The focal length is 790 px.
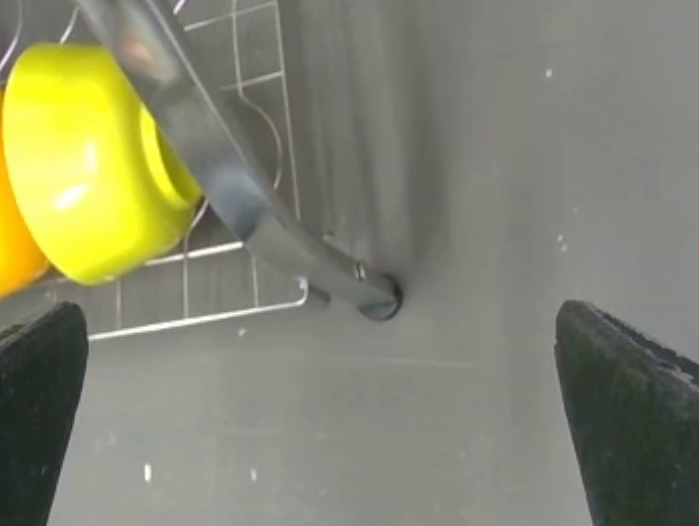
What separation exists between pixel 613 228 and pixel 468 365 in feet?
0.304

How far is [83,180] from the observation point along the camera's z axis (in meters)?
0.313

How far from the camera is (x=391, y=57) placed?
417 mm

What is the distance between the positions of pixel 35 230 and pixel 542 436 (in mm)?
236

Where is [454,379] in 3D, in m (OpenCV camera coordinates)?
(0.049, 0.055, 0.379)

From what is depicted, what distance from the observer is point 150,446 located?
42.3 cm

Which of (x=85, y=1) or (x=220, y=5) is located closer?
(x=85, y=1)

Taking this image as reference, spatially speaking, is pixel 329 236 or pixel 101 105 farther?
pixel 329 236

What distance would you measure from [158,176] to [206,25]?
0.163 m

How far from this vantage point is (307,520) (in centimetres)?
39.0

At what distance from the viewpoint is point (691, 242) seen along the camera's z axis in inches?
13.96

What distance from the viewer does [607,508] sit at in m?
0.125

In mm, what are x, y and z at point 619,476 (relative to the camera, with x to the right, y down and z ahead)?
(40, 32, 120)

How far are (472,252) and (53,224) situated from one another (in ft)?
0.631

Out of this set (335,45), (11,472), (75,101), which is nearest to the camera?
(11,472)

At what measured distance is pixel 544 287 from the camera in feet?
1.221

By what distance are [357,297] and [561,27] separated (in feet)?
0.563

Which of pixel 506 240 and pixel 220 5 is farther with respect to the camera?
pixel 220 5

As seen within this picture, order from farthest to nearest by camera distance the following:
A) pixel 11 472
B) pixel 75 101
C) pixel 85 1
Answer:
pixel 75 101
pixel 85 1
pixel 11 472

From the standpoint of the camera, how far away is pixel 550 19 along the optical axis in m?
0.393

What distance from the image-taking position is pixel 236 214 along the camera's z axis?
0.831 ft

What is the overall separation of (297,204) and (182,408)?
123 millimetres

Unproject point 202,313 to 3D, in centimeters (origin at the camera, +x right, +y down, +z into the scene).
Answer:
(-7.9, 2.7, 42.7)
